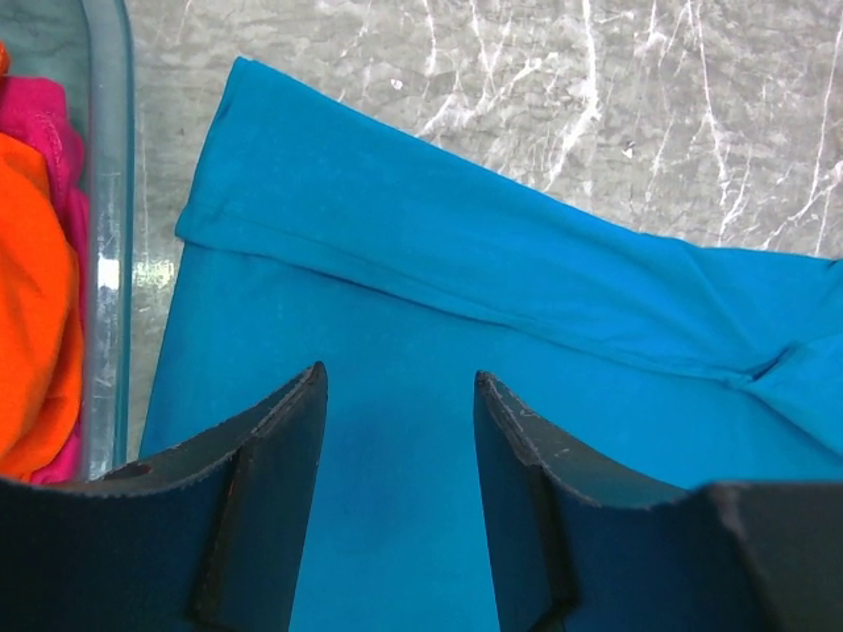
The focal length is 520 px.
Q: Gripper pointing at the bright orange cloth t-shirt at 42,349 with under 2 inches of offset from its axis?
a. No
b. Yes
A: a.
Q: how far left or right do the fingers have to go to be in line with the pink cloth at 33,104
a. left by 7 inches
b. right by 7 inches
A: a.
Q: Along the approach vector, what's the offset from the TCP to the bright orange cloth t-shirt at 42,349?
a. 2 inches
b. 1 inch
A: b.
